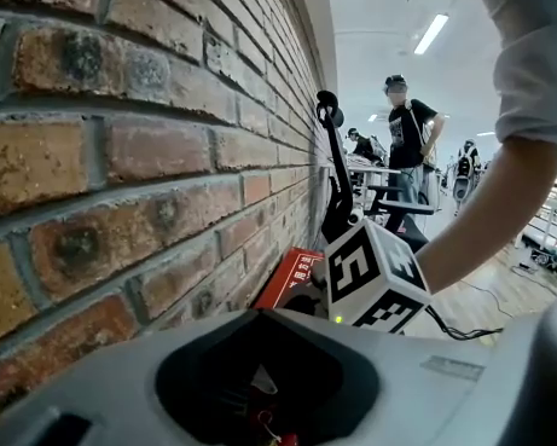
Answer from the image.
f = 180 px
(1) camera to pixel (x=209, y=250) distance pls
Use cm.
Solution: 20.7 cm
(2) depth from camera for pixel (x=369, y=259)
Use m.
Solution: 0.132 m
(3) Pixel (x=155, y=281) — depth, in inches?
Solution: 5.2 in
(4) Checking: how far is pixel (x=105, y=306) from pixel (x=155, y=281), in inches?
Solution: 1.9 in
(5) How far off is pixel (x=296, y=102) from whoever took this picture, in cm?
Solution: 55.9 cm
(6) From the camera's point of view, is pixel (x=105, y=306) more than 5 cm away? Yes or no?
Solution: yes
